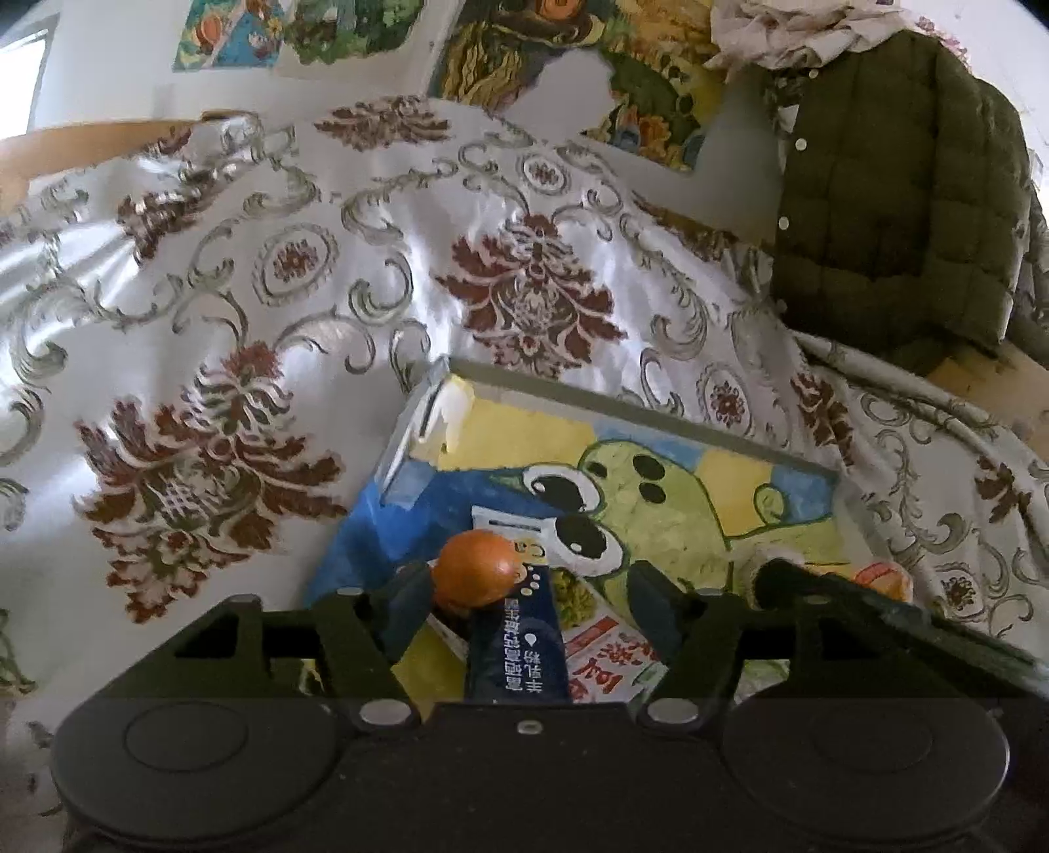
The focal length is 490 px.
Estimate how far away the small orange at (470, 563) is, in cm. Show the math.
Real size ≈ 3.2 cm
Endpoints: (458, 535), (488, 605)
Apparent size = √((488 - 458)² + (605 - 535)²) = 76 px
Distance from the camera = focal length × real size / apparent size = 490 × 3.2 / 76 = 20.6 cm
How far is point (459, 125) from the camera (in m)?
0.50
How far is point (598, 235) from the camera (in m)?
0.47
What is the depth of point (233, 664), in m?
0.06
